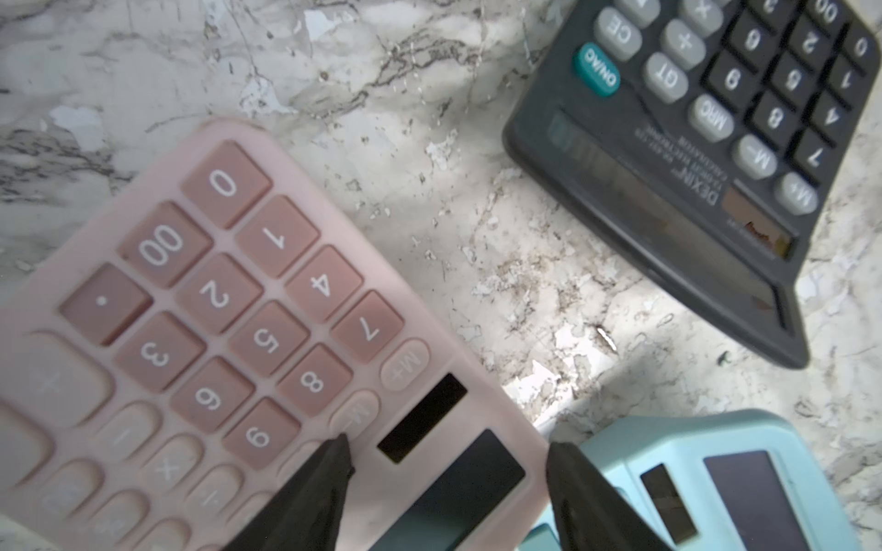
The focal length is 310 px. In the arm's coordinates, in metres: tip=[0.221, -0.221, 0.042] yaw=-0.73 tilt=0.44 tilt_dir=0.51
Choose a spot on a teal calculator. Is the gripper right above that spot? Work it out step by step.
Teal calculator: at (721, 480)
Going straight down, the gripper lands at: (433, 408)
Offset right in the image ≈ 0.097 m
Offset up in the image ≈ -0.015 m
Image right, in the arm's axes = (cos(yaw), sin(yaw)) = (cos(-0.73), sin(-0.73)) = (0.745, -0.667)
Image up, in the arm's axes = (-sin(yaw), cos(yaw)) = (0.667, 0.745)
Move = offset right × image right + offset up × image up = 0.097 × (0.745, -0.667) + (-0.015) × (0.667, 0.745) = (0.062, -0.076) m
New position = tip + move = (0.221, -0.221) + (0.062, -0.076) = (0.283, -0.297) m
Length of the move = √(0.062² + (-0.076)²) = 0.098 m
Lined up (within 0.02 m)? 0.098 ≥ 0.02, so no
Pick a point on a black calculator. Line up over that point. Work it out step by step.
Black calculator: at (681, 125)
Going straight down, the gripper lands at: (433, 408)
Offset right in the image ≈ 0.078 m
Offset up in the image ≈ 0.098 m
Image right, in the arm's axes = (cos(yaw), sin(yaw)) = (cos(-0.73), sin(-0.73)) = (0.745, -0.667)
Image up, in the arm's axes = (-sin(yaw), cos(yaw)) = (0.667, 0.745)
Move = offset right × image right + offset up × image up = 0.078 × (0.745, -0.667) + 0.098 × (0.667, 0.745) = (0.123, 0.021) m
New position = tip + move = (0.221, -0.221) + (0.123, 0.021) = (0.344, -0.200) m
Length of the move = √(0.123² + 0.021²) = 0.125 m
Already lined up (within 0.02 m)? 0.125 ≥ 0.02, so no
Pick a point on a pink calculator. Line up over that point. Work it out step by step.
Pink calculator: at (218, 334)
Going straight down, the gripper lands at: (433, 408)
Offset right in the image ≈ -0.060 m
Offset up in the image ≈ 0.039 m
Image right, in the arm's axes = (cos(yaw), sin(yaw)) = (cos(-0.73), sin(-0.73)) = (0.745, -0.667)
Image up, in the arm's axes = (-sin(yaw), cos(yaw)) = (0.667, 0.745)
Move = offset right × image right + offset up × image up = -0.060 × (0.745, -0.667) + 0.039 × (0.667, 0.745) = (-0.019, 0.069) m
New position = tip + move = (0.221, -0.221) + (-0.019, 0.069) = (0.202, -0.152) m
Length of the move = √((-0.019)² + 0.069²) = 0.072 m
Already lined up (within 0.02 m)? 0.072 ≥ 0.02, so no
